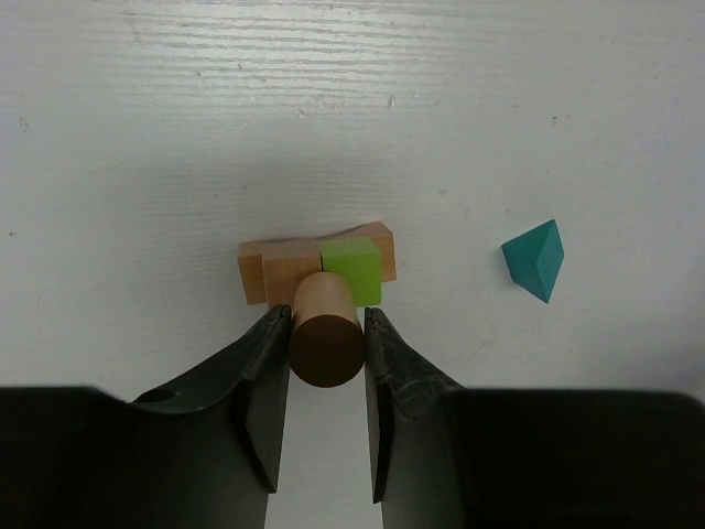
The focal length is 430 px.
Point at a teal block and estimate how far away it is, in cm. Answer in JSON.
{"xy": [532, 254], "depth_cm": 22.7}
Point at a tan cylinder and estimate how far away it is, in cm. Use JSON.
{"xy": [326, 344], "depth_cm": 13.3}
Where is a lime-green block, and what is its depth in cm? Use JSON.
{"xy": [354, 259], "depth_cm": 18.0}
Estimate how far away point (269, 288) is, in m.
0.182
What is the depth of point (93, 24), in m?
0.182
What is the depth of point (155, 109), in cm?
19.7
